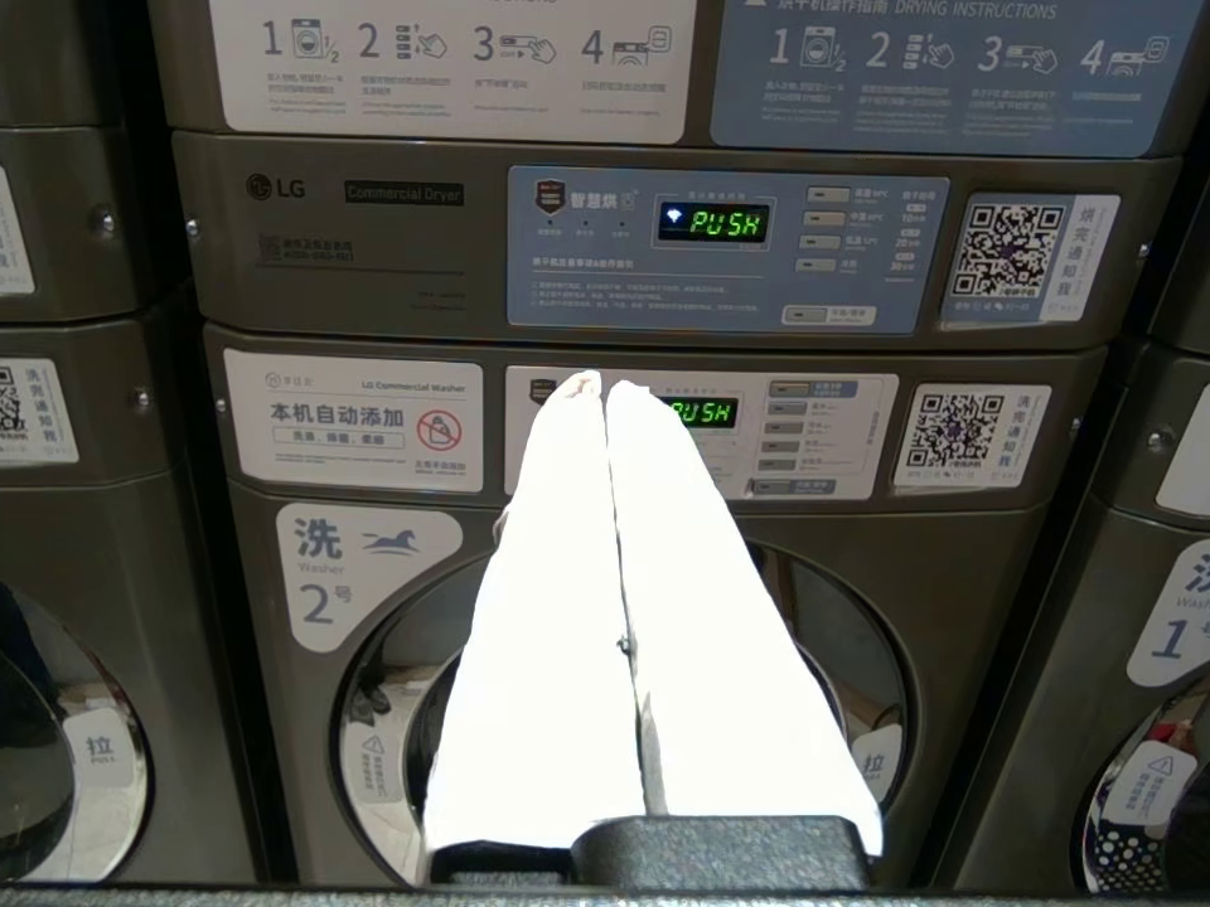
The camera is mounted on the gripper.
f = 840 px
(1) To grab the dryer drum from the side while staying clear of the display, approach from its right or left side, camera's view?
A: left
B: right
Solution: A
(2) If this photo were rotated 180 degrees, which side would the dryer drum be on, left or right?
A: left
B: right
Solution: B
